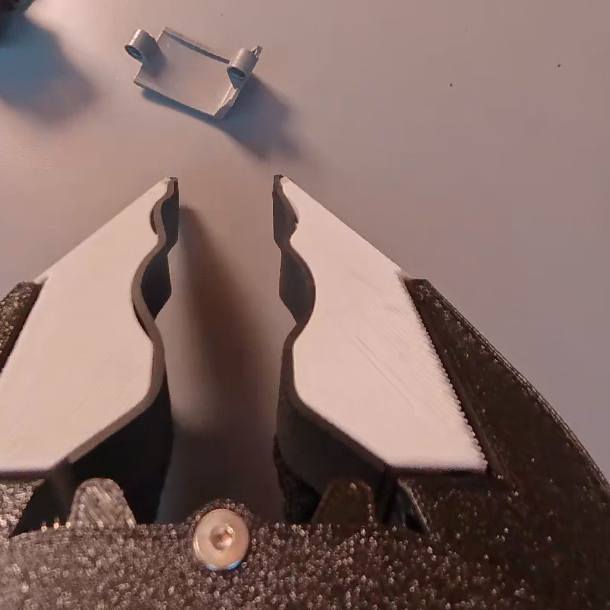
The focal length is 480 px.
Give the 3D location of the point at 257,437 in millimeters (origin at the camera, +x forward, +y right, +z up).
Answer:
(146, -16, -37)

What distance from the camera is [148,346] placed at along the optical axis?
0.259 ft

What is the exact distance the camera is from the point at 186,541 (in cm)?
5.5

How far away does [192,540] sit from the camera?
0.182ft

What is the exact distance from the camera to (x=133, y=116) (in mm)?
150

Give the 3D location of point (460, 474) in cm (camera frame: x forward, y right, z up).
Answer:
(7.0, 1.9, -2.1)

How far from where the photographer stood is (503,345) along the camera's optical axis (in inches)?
6.34

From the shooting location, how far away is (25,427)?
6.6 centimetres

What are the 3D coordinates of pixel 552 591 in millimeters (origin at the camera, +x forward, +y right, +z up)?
(61, 25, -29)

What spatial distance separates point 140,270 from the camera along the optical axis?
0.093 meters

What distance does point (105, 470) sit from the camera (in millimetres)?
67

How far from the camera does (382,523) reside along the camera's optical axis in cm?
7.4
